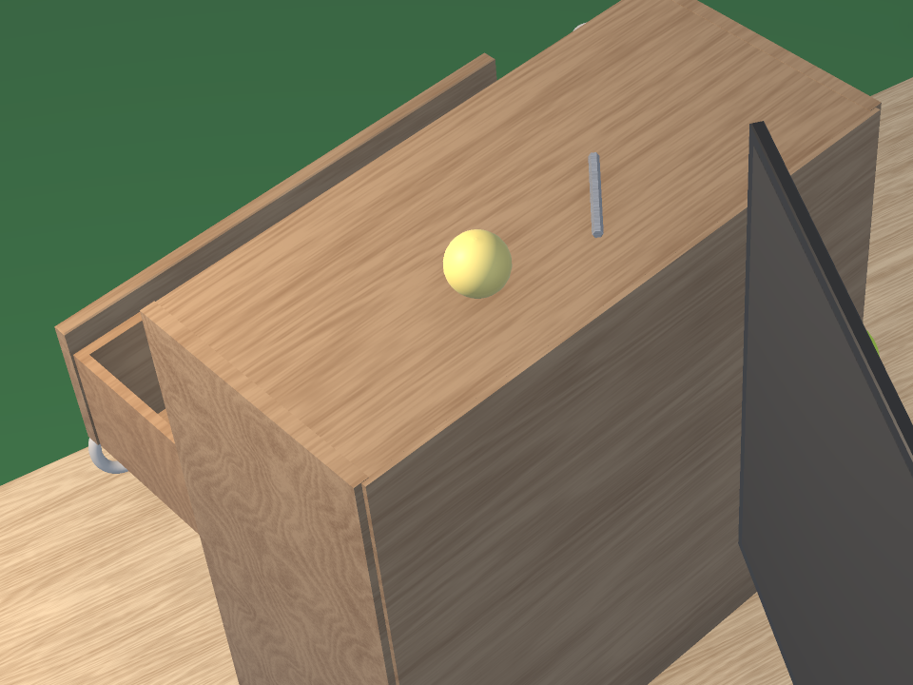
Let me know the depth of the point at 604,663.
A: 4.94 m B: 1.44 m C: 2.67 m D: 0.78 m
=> B
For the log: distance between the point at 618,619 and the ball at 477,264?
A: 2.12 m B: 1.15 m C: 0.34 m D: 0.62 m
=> C
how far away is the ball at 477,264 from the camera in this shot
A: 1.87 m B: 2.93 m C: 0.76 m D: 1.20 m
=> D
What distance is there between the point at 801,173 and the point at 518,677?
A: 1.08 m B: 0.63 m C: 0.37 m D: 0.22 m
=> C
